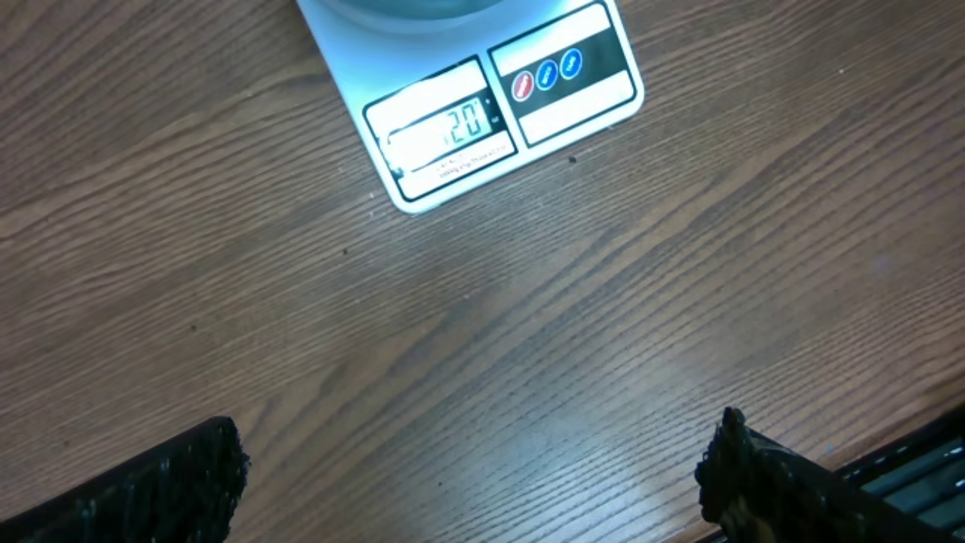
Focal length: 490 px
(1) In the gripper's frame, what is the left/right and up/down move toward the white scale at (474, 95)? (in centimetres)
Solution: Left: 0.5 cm, then up: 4.2 cm.
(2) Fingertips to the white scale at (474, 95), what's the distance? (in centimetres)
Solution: 21.1 cm.
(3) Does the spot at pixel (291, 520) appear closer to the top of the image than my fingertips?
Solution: No.
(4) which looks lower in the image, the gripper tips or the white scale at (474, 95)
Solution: The gripper tips.
